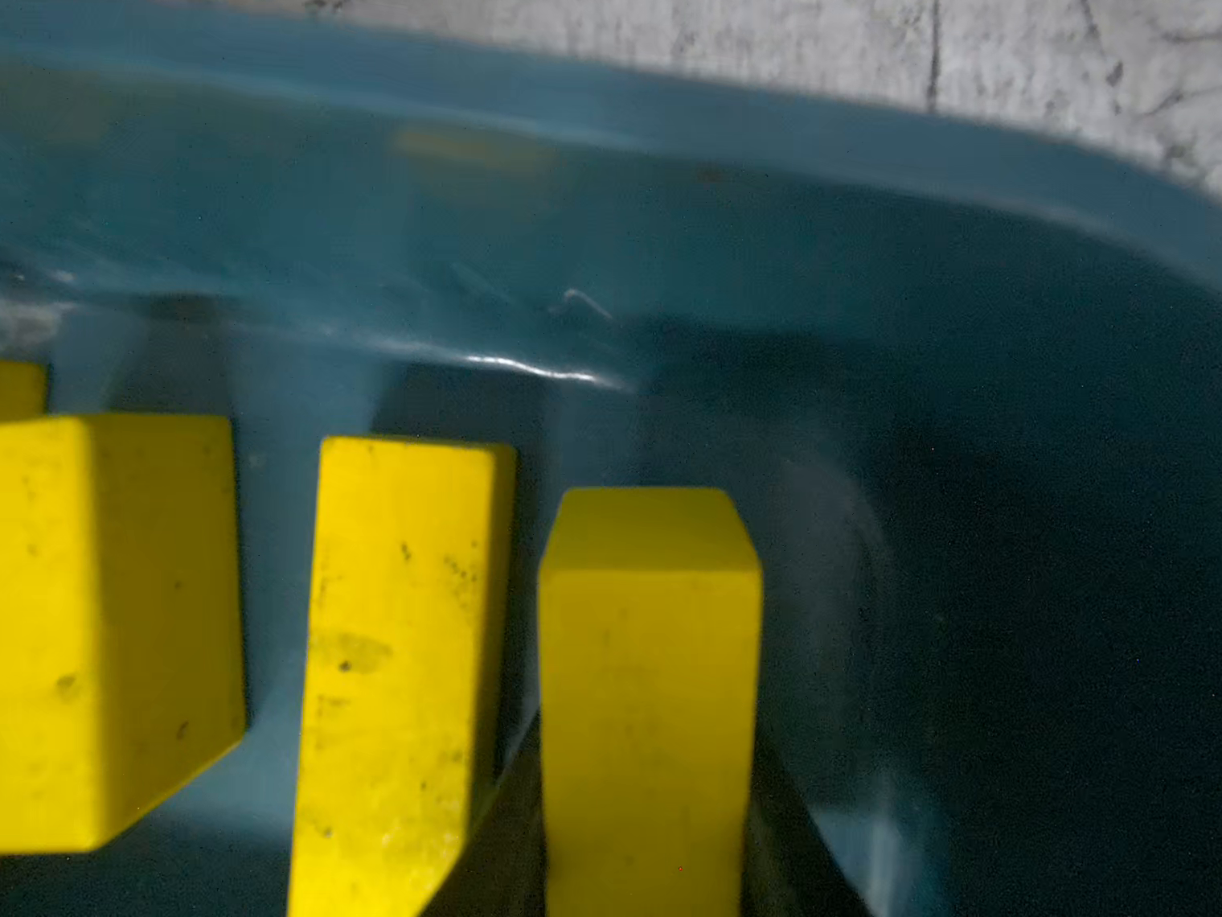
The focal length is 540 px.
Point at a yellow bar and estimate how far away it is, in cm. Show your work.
Position in the image: (646, 685)
Edges: (540, 702), (756, 702)
Size in pixels = 756 − 540 = 216 px
Real size ≈ 2.6 cm
Depth = focal length × real size ÷ size in pixels = 540 × 2.6 ÷ 216 = 6.5 cm
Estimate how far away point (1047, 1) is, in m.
0.102
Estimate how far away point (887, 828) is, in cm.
9.8
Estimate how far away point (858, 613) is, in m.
0.099
